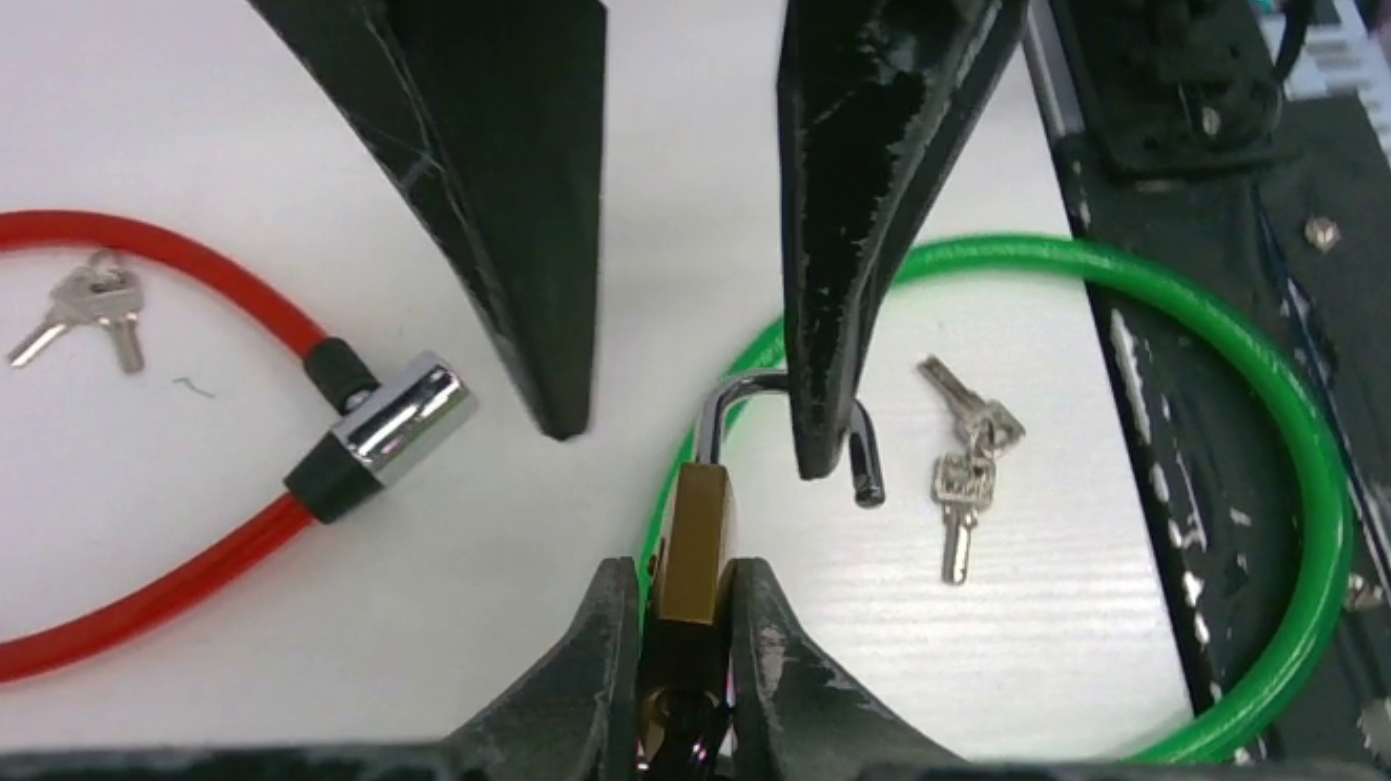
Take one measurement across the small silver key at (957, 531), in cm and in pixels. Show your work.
Physical span ≈ 4.1 cm
Edges: (951, 582), (967, 455)
Span in pixels = √((967 − 951)² + (582 − 455)²) = 128 px
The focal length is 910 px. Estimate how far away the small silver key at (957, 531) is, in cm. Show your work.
Distance = focal length × physical span ÷ span in pixels = 910 × 4.1 ÷ 128 = 29.1 cm
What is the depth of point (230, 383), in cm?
30.7
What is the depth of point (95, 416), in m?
0.304
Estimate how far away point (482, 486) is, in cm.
29.0
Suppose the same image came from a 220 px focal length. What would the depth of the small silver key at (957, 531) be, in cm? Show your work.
Distance = focal length × physical span ÷ span in pixels = 220 × 4.1 ÷ 128 = 7.0 cm
